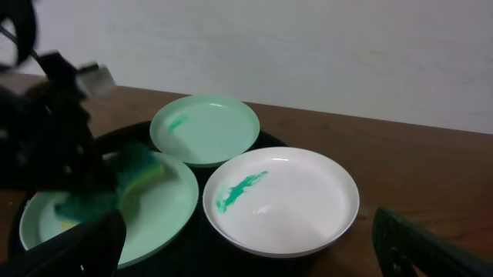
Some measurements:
Input: Going by the picture, should the green sponge be shifted right or left to make it more off-centre?
Output: left
Input: If the image is split into two equal columns numbered 0 and 1 from the right, which holds the green sponge, column 1 or column 0?
Output: column 1
